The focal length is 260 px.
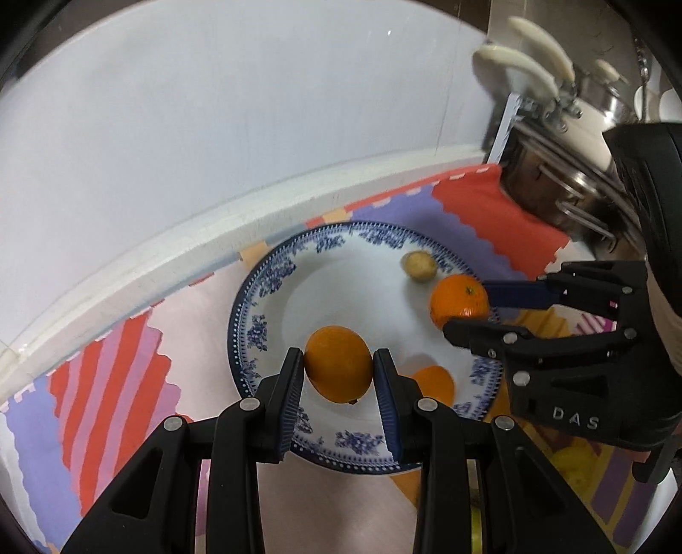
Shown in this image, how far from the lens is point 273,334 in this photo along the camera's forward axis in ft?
0.62

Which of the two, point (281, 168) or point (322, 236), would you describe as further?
point (322, 236)

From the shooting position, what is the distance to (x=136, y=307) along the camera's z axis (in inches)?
7.40

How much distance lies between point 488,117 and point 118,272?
52.2cm

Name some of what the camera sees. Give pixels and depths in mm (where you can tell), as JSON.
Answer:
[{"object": "small yellowish fruit", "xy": [420, 266], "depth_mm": 215}, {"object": "colourful foam mat", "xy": [111, 370]}, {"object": "blue-and-white plate", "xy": [273, 272], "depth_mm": 219}, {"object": "small orange fruit", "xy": [433, 385], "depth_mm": 149}]

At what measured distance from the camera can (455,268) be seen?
230 mm

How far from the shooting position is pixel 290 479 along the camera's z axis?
0.441 ft

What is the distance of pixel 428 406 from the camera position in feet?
0.23

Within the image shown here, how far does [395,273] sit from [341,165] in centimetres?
12.1

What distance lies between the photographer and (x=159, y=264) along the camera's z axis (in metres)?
0.18

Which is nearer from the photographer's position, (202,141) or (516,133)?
(202,141)

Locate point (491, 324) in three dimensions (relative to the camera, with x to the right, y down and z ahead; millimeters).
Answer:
(78, 17, 116)

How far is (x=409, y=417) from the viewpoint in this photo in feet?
0.23

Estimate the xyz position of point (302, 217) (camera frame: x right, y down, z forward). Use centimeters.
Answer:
(-3.4, -6.9, 24.4)

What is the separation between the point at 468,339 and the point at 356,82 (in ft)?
0.73

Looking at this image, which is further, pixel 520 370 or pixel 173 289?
pixel 173 289

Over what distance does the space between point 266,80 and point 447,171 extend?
273mm

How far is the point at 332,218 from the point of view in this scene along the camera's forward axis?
25.7 centimetres
